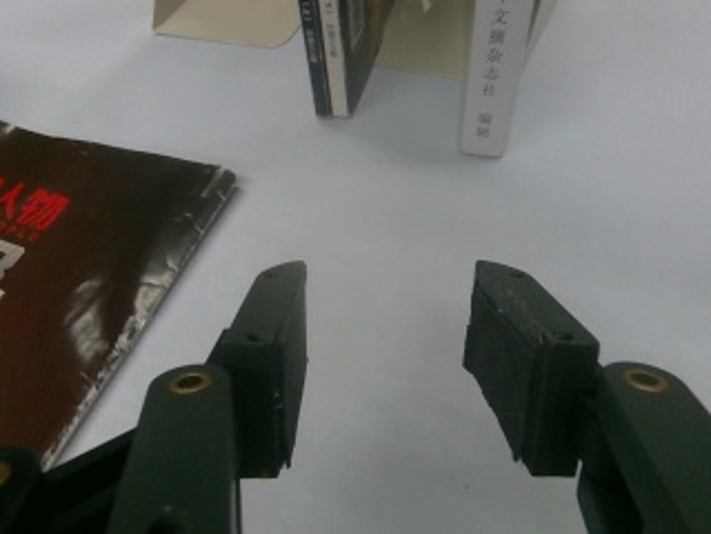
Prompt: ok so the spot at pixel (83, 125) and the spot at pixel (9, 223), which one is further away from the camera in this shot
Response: spot at pixel (83, 125)

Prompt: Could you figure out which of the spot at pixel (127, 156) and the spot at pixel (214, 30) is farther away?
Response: spot at pixel (214, 30)

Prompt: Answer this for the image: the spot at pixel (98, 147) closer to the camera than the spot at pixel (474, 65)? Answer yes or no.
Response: no

